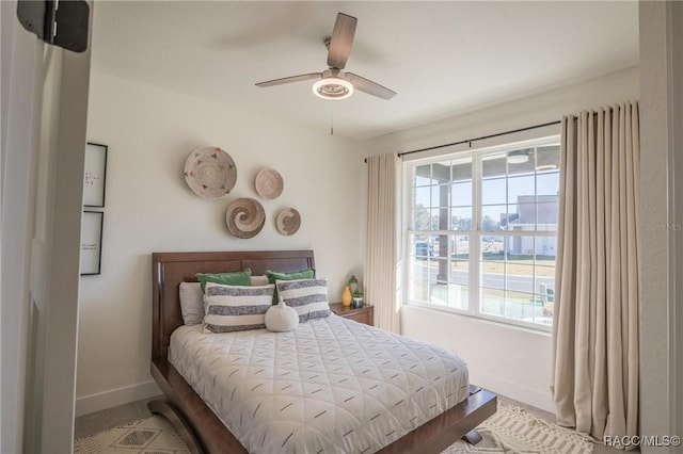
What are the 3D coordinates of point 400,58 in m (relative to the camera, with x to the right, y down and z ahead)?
(0.40, -1.15, 2.32)

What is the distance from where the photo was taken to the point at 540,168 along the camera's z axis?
296 cm

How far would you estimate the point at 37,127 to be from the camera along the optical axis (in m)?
0.45

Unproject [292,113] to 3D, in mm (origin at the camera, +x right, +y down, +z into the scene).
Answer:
(-489, -1145, 3441)

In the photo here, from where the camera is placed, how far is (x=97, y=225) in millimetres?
2582

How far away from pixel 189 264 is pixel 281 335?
3.53 feet

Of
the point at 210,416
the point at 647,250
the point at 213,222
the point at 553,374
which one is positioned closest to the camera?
the point at 647,250

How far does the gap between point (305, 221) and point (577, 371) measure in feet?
9.02

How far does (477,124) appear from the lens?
10.8 feet

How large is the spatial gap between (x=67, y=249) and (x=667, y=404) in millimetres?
994

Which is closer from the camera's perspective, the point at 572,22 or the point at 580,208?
the point at 572,22

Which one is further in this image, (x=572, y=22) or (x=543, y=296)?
(x=543, y=296)

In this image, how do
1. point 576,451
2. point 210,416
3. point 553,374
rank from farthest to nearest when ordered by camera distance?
point 553,374 > point 576,451 > point 210,416

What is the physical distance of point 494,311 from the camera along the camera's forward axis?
323 centimetres

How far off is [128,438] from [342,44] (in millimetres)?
2793

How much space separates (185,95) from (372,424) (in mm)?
2927

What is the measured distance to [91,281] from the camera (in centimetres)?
257

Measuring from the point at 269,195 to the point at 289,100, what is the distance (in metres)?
0.95

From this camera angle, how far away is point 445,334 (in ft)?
11.4

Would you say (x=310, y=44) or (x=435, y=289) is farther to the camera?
(x=435, y=289)

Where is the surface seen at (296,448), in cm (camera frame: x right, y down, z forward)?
(-18, 87, 134)

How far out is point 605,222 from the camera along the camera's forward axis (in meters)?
2.42

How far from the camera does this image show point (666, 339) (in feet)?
1.98
